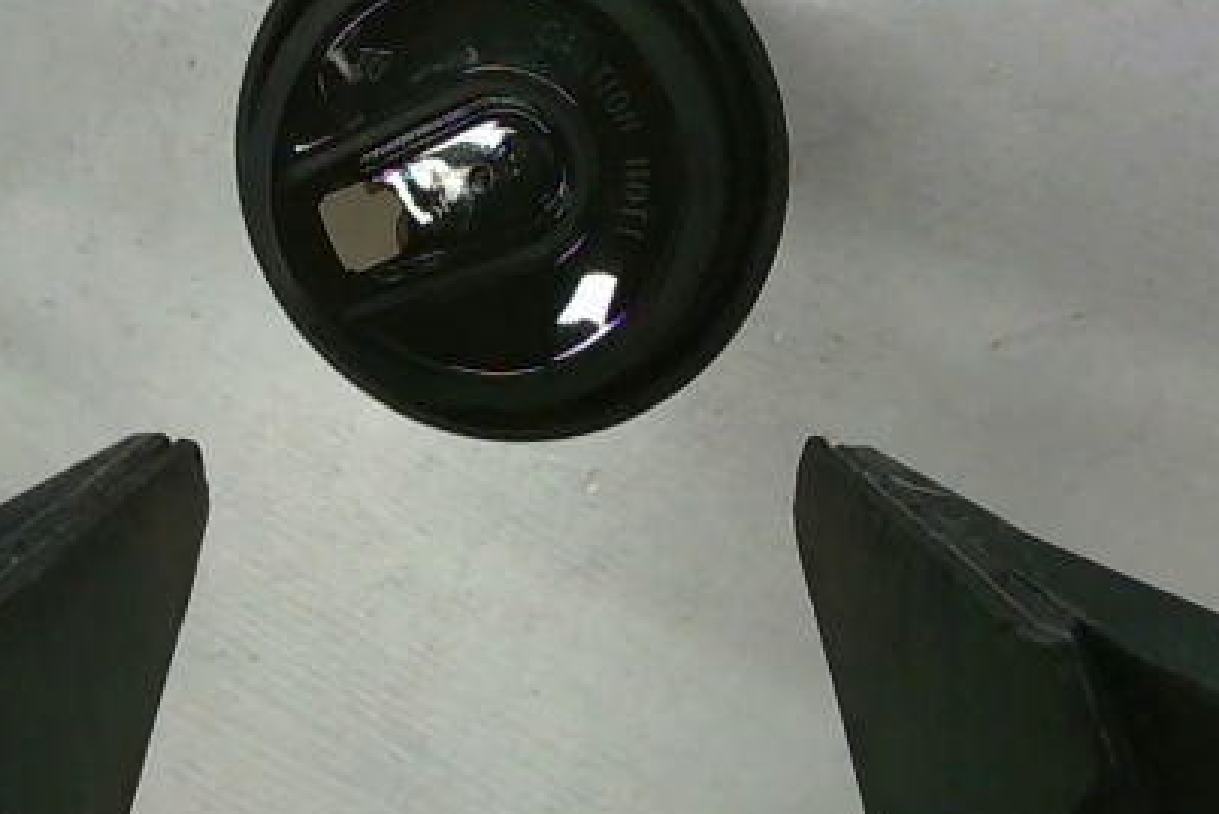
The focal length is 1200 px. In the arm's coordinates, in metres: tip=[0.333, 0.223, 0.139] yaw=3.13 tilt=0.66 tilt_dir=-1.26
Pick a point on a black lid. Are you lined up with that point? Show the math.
Black lid: pixel (515, 134)
Spot straight below the gripper: (525, 328)
Gap right in the picture ≈ -0.001 m
Gap up in the picture ≈ 0.029 m
Picture right, in the arm's axes = (cos(yaw), sin(yaw)) = (cos(3.13), sin(3.13)) = (-1.000, 0.012)
Picture up, in the arm's axes = (-sin(yaw), cos(yaw)) = (-0.012, -1.000)
Move = gap right × picture right + gap up × picture up = -0.001 × (-1.000, 0.012) + 0.029 × (-0.012, -1.000) = (0.001, -0.029) m
Goal = tip + move = (0.333, 0.223) + (0.001, -0.029) = (0.334, 0.194) m
Distance to move = √(0.001² + (-0.029)²) = 0.029 m
Lined up (within 0.02 m)? 0.029 ≥ 0.02, so no
